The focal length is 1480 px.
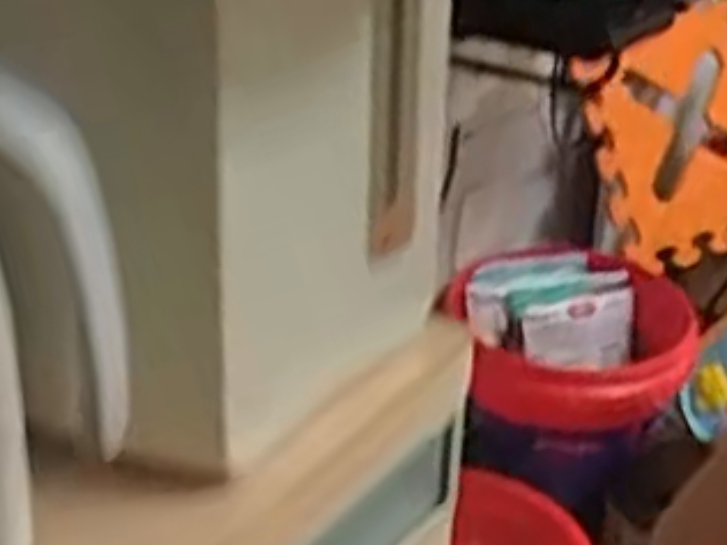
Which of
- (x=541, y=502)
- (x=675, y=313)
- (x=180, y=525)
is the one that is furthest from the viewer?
(x=675, y=313)

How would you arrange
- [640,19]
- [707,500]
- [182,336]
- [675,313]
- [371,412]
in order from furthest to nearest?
1. [675,313]
2. [640,19]
3. [182,336]
4. [371,412]
5. [707,500]

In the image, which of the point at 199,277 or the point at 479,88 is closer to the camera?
the point at 199,277

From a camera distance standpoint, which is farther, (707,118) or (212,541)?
(707,118)

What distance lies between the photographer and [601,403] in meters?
1.599

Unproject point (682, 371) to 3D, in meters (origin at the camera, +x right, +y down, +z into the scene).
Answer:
(0.346, 0.109, 1.659)

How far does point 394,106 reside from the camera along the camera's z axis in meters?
0.592

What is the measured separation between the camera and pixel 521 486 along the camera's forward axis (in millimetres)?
1611

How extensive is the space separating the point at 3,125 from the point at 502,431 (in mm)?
1177

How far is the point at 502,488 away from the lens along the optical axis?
1600 millimetres

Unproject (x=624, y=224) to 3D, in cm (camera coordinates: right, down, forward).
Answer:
(32.7, -6.1, 190.7)

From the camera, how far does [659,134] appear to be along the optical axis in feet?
6.468

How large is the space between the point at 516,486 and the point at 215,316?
948 mm

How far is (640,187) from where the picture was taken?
1.910 metres

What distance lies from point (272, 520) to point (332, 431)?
5.3 cm

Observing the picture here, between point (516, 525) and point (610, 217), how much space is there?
1.557 ft

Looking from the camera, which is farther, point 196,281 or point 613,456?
point 613,456

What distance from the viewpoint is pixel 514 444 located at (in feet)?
5.258

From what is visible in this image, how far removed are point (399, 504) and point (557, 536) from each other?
0.906 metres

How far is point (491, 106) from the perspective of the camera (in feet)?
4.846

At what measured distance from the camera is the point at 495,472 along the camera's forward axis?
1607mm

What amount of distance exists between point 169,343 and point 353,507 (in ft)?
0.408

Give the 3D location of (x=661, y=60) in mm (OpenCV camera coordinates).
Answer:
(387, -277, 1987)
